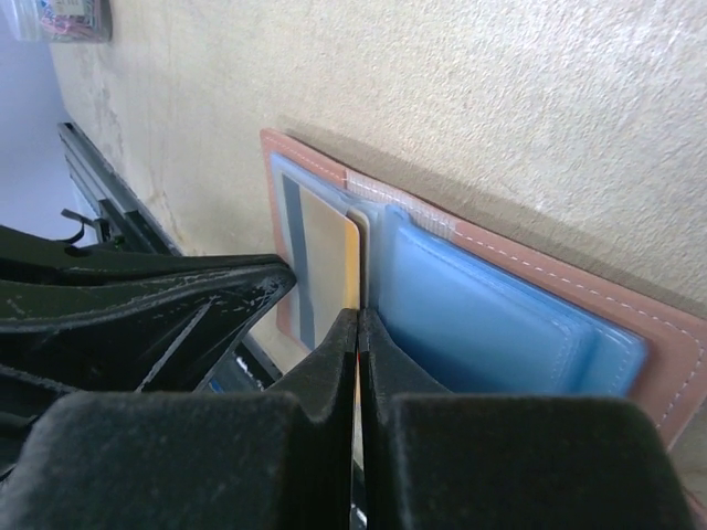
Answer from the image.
the small jar left/right of gripper = Left
fingertip plane to the small jar = 22.4 cm
